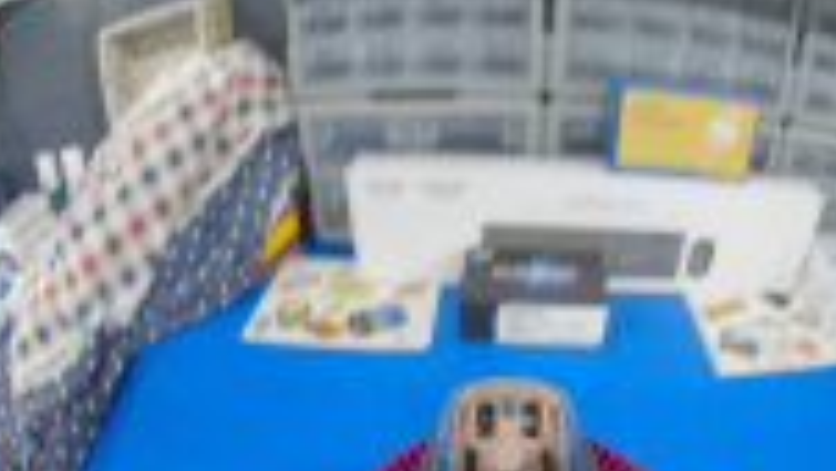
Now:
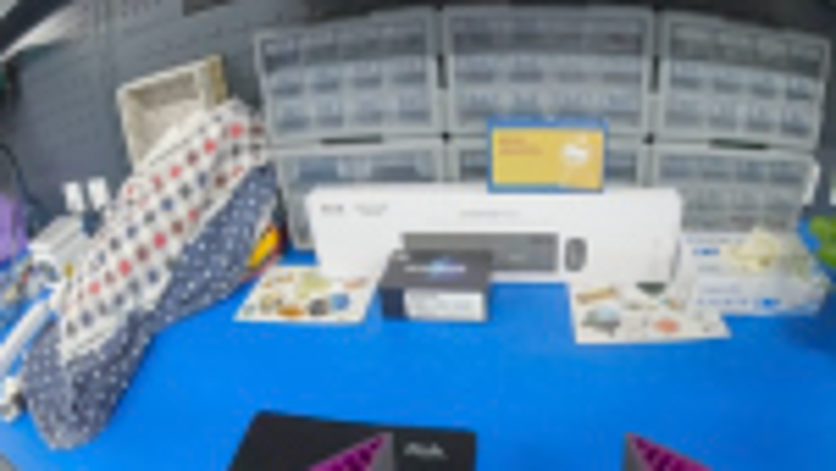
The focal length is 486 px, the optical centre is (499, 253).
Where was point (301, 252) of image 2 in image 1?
[329, 243]
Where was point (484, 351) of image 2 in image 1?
[610, 390]
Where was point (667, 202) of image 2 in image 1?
[808, 199]
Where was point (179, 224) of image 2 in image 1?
[165, 204]
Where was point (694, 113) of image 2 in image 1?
[830, 98]
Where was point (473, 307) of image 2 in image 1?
[592, 328]
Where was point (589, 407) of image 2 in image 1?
[757, 460]
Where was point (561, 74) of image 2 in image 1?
[698, 32]
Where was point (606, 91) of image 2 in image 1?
[746, 59]
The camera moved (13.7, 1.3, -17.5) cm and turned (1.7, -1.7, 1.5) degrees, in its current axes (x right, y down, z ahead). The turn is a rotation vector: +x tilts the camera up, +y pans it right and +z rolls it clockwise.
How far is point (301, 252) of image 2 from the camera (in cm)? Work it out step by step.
Match in image 1: (329, 243)
Lens distortion: too large to triangulate
Depth by eye ≈ 81.3 cm
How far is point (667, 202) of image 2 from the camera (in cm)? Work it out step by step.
Match in image 1: (808, 199)
Lens distortion: too large to triangulate
Depth by eye ≈ 63.7 cm
